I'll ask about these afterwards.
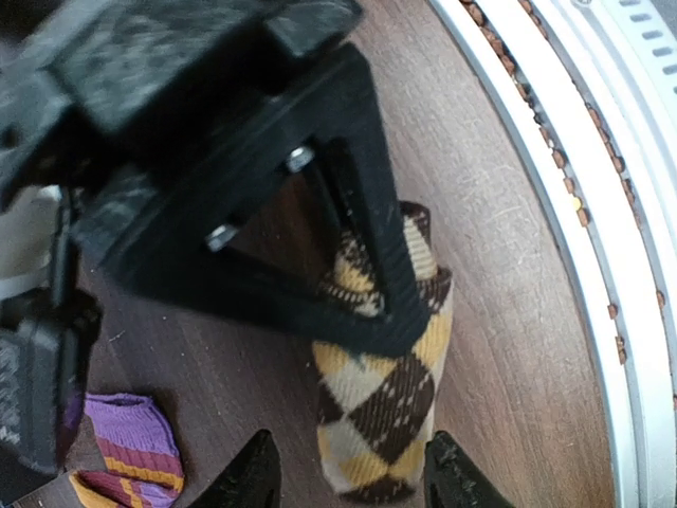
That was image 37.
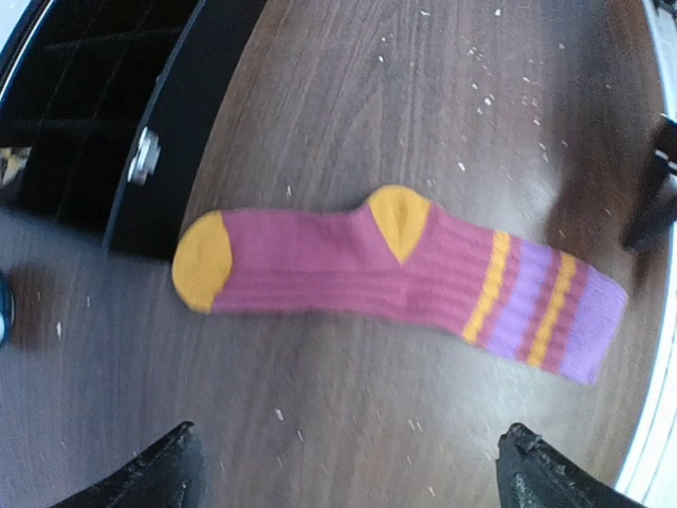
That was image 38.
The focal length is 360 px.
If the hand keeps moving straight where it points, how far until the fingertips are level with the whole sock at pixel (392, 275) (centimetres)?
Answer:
14.8
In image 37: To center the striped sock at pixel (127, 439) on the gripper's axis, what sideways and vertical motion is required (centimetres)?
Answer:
left by 14.4; down by 9.2
